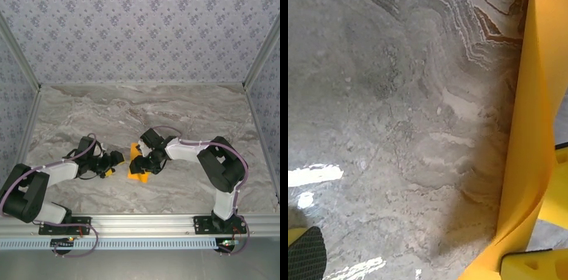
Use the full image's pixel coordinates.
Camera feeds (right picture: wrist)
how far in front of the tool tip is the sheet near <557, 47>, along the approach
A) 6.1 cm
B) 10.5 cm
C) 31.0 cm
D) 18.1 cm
B
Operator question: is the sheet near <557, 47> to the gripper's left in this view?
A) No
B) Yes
A
